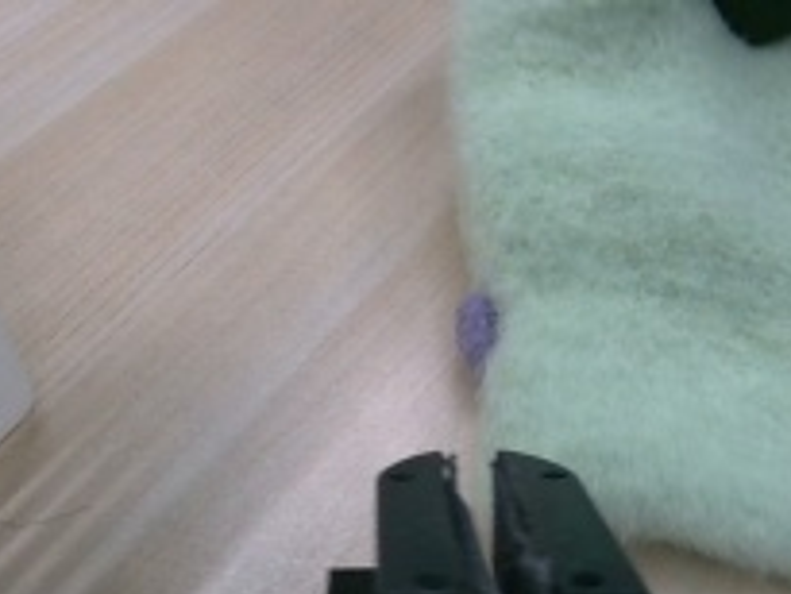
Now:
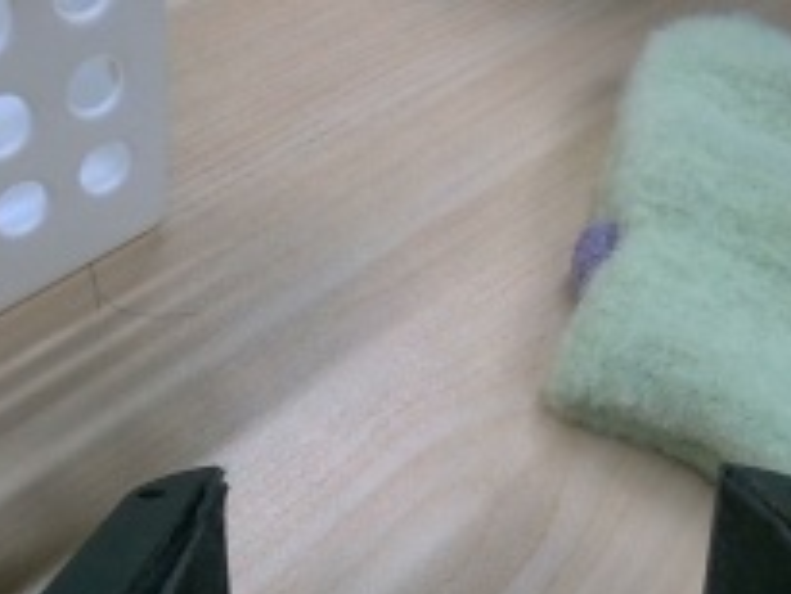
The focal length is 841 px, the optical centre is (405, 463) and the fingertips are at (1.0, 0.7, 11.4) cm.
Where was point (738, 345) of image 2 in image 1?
[673, 408]
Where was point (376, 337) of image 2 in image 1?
[293, 484]
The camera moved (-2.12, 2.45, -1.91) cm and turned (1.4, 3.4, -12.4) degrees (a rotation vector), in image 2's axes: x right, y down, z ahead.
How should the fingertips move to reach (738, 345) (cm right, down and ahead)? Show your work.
In image 1: (673, 408)
Lens distortion: small
With the camera's turn undone = (673, 408) rotated by (-1.4, -3.4, 12.4) degrees = (622, 482)
Parallax in y = 482 - 345 = 137 px
Pixels from centre = 482 - 463 = 19 px
Depth = (focal length * move down - pixels from centre * move ahead) / parallax = (841 * 2.45 - 19 * (-1.91)) / 137 = (2060.45 - (-36.29)) / 137 = 2096.74 / 137 = 15.3 cm
Right of the camera = (x - centre x) * depth / focal length = (738 - 405) * 15.3 / 841 = 6.1 cm
Down from the camera = (y - centre y) * depth / focal length = (345 - 463) * 15.3 / 841 = -2.1 cm
Offset = (right, down, depth) - fingertips = (6.1, -2.1, 15.3) - (1.0, 0.7, 11.4) = (5.1, -2.8, 3.9) cm
Between the fingers? no
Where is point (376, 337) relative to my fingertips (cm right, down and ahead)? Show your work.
In image 1: (293, 484)
Lens distortion: small
With the camera's turn undone = (293, 484) rotated by (-1.4, -3.4, 12.4) degrees = (238, 475)
Parallax in x = 238 - 376 = -138 px
Pixels from centre = 238 - 405 = -167 px
Depth = (focal length * move right - pixels from centre * move ahead) / parallax = (841 * (-2.12) - (-167) * (-1.91)) / (-138) = (-1782.92 - 318.97) / (-138) = -2101.89 / (-138) = 15.2 cm
Right of the camera = (x - centre x) * depth / focal length = (376 - 405) * 15.2 / 841 = -0.5 cm
Down from the camera = (y - centre y) * depth / focal length = (337 - 463) * 15.2 / 841 = -2.3 cm
Offset = (right, down, depth) - fingertips = (-0.5, -2.3, 15.2) - (1.0, 0.7, 11.4) = (-1.5, -3.0, 3.8) cm
Between the fingers? no
